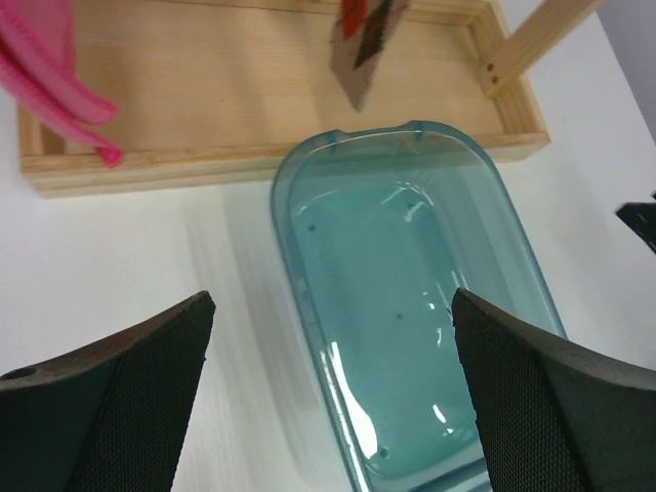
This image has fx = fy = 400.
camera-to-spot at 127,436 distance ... 8.7 cm
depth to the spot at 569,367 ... 8.1 cm
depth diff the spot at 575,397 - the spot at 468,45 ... -51.0 cm
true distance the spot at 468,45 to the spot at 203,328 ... 60.1 cm
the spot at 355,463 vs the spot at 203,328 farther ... The spot at 355,463
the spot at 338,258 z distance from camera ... 42.8 cm
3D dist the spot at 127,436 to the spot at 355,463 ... 25.0 cm
